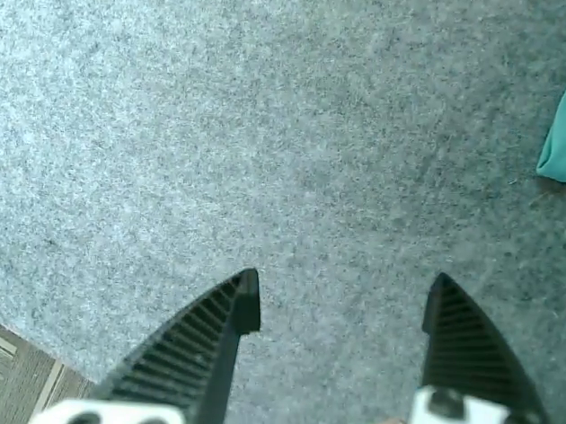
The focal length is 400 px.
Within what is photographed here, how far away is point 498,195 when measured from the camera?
0.819 ft

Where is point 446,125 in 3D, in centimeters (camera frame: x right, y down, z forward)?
(10.1, -5.4, 25.3)

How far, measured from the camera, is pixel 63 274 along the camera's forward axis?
299 mm

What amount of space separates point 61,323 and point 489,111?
32.7cm

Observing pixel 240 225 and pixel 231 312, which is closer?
pixel 231 312

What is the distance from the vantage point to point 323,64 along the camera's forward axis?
26.4cm

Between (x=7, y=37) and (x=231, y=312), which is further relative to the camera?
(x=7, y=37)

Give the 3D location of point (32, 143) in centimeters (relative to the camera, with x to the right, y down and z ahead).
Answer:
(-18.5, -5.1, 30.1)

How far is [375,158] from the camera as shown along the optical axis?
0.261m

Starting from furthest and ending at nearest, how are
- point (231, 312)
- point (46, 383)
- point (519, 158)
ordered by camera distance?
point (46, 383) → point (519, 158) → point (231, 312)

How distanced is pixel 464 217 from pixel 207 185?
16.9cm

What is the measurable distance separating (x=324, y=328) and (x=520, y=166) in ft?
0.518

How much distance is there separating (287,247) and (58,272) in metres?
0.172

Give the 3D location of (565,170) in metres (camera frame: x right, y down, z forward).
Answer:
(0.164, -0.024, 0.236)

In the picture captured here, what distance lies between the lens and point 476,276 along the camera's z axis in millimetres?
253

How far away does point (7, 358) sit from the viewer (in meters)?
1.059

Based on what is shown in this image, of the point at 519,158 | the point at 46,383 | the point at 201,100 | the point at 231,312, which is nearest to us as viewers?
the point at 231,312

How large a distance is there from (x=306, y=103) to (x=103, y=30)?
15.5 cm

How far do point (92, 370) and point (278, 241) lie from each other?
169 millimetres

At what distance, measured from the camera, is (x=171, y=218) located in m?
0.285

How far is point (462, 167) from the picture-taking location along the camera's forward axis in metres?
0.252

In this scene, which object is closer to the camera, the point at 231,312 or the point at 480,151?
the point at 231,312

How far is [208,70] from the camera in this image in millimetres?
277
